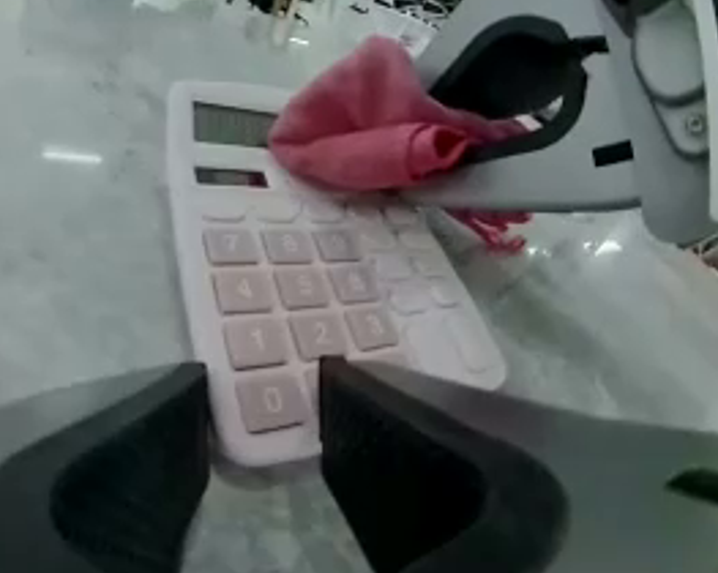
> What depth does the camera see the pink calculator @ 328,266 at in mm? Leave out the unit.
151
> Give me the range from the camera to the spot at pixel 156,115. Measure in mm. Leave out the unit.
201
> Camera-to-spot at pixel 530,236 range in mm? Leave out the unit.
313
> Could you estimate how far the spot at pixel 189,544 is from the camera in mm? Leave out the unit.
91
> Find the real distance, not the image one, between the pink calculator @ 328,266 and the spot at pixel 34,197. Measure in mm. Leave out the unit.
117
